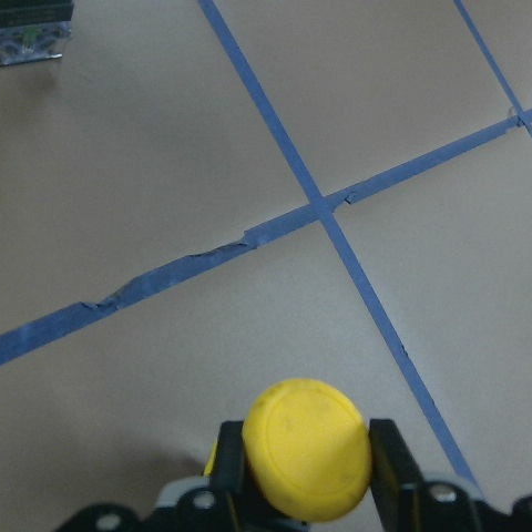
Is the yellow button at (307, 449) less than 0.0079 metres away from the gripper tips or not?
No

